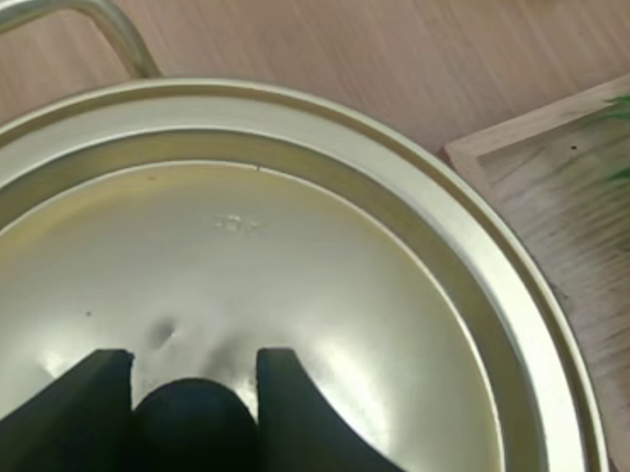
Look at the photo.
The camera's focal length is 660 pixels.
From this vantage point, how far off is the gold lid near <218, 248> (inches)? The gold lid near <218, 248> sits about 5.9 in away.
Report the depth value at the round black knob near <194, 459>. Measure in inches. It's about 4.5 in away.
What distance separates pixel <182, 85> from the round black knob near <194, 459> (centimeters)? Straight line: 8.6 cm.
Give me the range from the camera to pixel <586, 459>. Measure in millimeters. Estimated at 146 mm.
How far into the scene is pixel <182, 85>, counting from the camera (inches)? 6.1 in, roughly.
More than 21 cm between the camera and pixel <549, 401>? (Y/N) N
